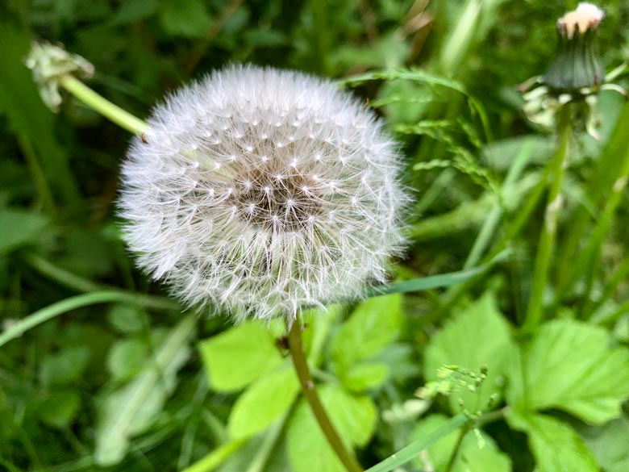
Question: With the gripper opened to 8.4 cm, will the dandelion seed fit between the fingers?
1. No
2. Yes
Answer: 2. Yes

